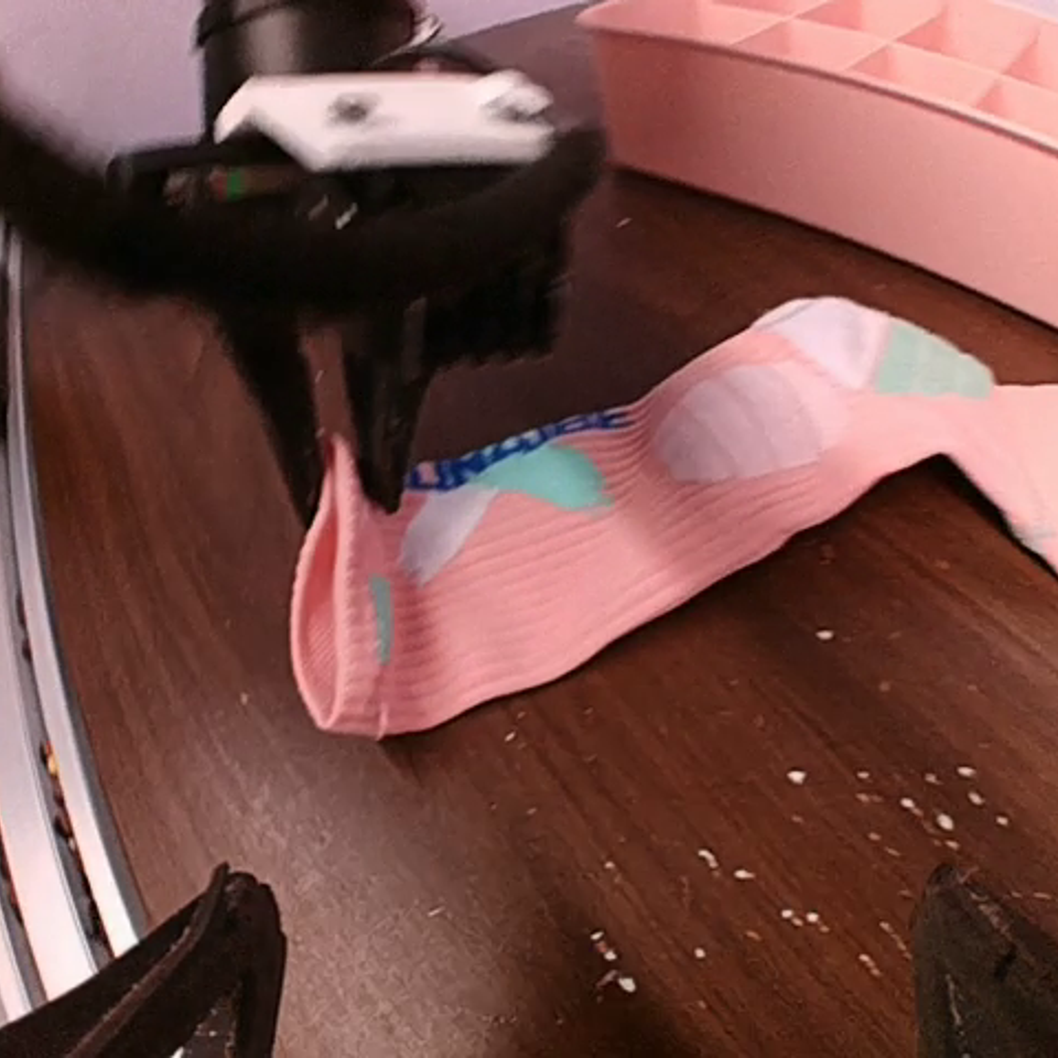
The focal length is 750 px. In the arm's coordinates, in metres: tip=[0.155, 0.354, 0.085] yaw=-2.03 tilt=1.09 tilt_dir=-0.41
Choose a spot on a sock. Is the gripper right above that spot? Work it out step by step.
Sock: at (530, 549)
Where the gripper would land: (626, 966)
Error right in the image: about -0.022 m
Error up in the image: about 0.113 m
Image right, in the arm's axes = (cos(yaw), sin(yaw)) = (cos(-2.03), sin(-2.03)) = (-0.443, -0.896)
Image up, in the arm's axes = (-sin(yaw), cos(yaw)) = (0.896, -0.443)
Move = error right * image right + error up * image up = -0.022 * (-0.443, -0.896) + 0.113 * (0.896, -0.443) = (0.111, -0.030) m
New position = tip + move = (0.155, 0.354) + (0.111, -0.030) = (0.266, 0.324) m
Length of the move = sqrt(0.111^2 + (-0.030)^2) = 0.115 m
Lined up (within 0.02 m)? 0.115 >= 0.02, so no
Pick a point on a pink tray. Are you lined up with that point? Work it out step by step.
Pink tray: at (984, 142)
Where the gripper would land: (626, 966)
Error right in the image: about 0.149 m
Error up in the image: about 0.230 m
Image right, in the arm's axes = (cos(yaw), sin(yaw)) = (cos(-2.03), sin(-2.03)) = (-0.443, -0.896)
Image up, in the arm's axes = (-sin(yaw), cos(yaw)) = (0.896, -0.443)
Move = error right * image right + error up * image up = 0.149 * (-0.443, -0.896) + 0.230 * (0.896, -0.443) = (0.140, -0.235) m
New position = tip + move = (0.155, 0.354) + (0.140, -0.235) = (0.295, 0.119) m
Length of the move = sqrt(0.140^2 + (-0.235)^2) = 0.274 m
Lined up (within 0.02 m)? 0.274 >= 0.02, so no
